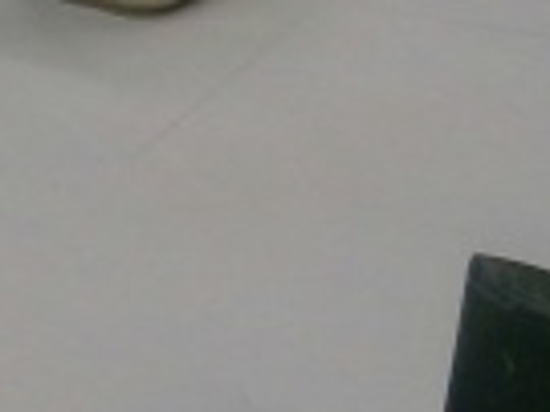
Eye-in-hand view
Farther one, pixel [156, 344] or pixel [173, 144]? pixel [173, 144]
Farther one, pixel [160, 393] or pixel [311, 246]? pixel [311, 246]
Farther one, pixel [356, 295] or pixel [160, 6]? pixel [160, 6]
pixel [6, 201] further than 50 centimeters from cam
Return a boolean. False
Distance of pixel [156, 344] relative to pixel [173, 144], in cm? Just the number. 8.4
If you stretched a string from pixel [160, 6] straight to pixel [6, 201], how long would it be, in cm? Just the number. 12.6
